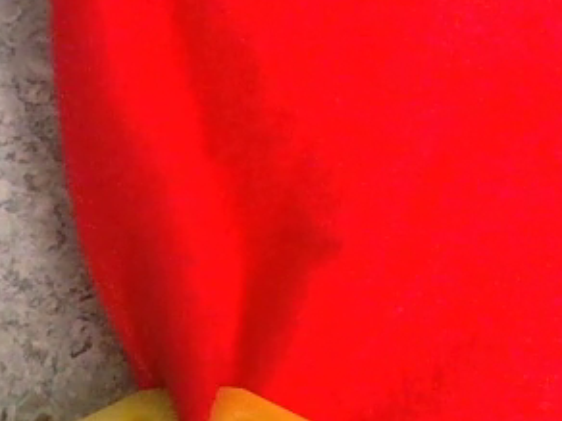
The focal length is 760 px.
Seen from the camera, the spot at pixel x=314, y=35 lies at a depth of 10.0 centimetres.
Looking through the camera, the spot at pixel x=357, y=137 is about 10.4 centimetres away.
By my estimate, the spot at pixel x=306, y=270 is 10.0 centimetres from the camera.
The spot at pixel x=314, y=35 and the spot at pixel x=306, y=270 are 3.1 centimetres apart.
The camera depth at the spot at pixel x=503, y=131 is 12.0 centimetres.
The distance between the lens and the spot at pixel x=33, y=302 is 8.5 centimetres.
